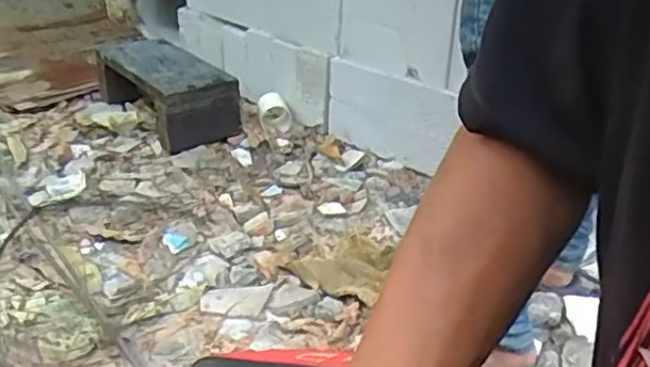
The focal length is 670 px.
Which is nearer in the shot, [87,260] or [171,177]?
[87,260]

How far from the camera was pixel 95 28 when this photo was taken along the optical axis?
2586 mm

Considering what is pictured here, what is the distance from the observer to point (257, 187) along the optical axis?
4.945ft

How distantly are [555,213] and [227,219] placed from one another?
1.06 meters

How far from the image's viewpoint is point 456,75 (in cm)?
145.0

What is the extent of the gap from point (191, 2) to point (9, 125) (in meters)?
0.63

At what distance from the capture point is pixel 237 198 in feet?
4.79

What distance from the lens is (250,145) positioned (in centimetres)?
168.0

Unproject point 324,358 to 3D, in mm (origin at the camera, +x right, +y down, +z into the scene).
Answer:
(0, 138, 528)

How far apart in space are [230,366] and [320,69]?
1183 millimetres

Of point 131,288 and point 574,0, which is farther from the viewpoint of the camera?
point 131,288

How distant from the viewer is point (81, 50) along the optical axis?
2.35 metres

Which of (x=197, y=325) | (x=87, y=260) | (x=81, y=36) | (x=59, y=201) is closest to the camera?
(x=197, y=325)

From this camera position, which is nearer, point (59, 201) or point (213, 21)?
point (59, 201)

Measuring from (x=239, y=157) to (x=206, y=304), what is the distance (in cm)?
58.6

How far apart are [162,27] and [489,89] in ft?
6.92

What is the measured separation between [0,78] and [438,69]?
4.732 ft

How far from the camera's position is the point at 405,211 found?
1393 millimetres

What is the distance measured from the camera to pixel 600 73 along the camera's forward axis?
0.30m

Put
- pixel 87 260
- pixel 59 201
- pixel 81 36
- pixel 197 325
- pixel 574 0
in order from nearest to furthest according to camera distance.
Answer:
pixel 574 0 → pixel 197 325 → pixel 87 260 → pixel 59 201 → pixel 81 36

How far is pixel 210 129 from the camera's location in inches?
65.42

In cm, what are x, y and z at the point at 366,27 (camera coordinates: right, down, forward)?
(8.8, -33.5, 143.9)

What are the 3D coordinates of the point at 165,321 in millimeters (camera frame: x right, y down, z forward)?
(-260, 225, 1094)
